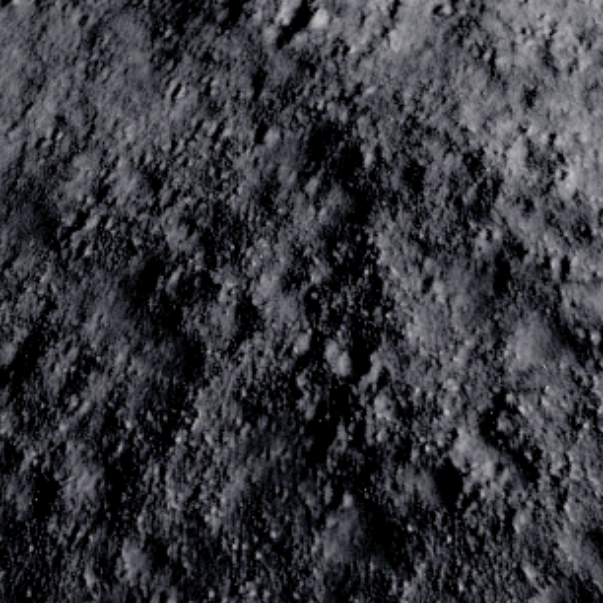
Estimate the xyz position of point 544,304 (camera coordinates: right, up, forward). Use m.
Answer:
(3.77, -0.14, 10.12)

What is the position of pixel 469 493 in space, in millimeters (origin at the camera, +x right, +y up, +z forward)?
(2283, -2650, 8355)

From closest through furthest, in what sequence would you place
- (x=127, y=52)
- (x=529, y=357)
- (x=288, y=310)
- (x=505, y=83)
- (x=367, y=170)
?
(x=529, y=357) → (x=288, y=310) → (x=367, y=170) → (x=505, y=83) → (x=127, y=52)

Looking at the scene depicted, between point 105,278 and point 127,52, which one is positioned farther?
point 127,52

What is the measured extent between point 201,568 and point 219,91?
376 inches

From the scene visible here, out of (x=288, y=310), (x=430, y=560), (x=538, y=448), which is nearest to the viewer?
(x=430, y=560)

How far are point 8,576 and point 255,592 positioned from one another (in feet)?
11.7

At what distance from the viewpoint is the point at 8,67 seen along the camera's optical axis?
14.5 m

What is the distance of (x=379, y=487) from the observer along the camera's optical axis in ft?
27.8

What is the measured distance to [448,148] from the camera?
40.3 feet

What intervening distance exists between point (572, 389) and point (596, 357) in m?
0.67

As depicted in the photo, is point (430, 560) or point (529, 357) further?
point (529, 357)

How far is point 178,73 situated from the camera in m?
14.0

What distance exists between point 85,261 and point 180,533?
17.4 feet

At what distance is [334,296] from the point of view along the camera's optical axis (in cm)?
1049

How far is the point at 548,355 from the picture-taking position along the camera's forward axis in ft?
31.4

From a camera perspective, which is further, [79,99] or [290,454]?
[79,99]

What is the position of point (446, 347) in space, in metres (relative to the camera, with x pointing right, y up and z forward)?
(2.20, -0.78, 9.76)

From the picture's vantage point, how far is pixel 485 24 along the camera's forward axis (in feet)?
47.7

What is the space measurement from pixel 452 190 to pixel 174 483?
698 cm

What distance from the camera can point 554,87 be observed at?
1322 centimetres

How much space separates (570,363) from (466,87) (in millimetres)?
6345

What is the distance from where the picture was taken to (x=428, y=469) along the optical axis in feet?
28.2
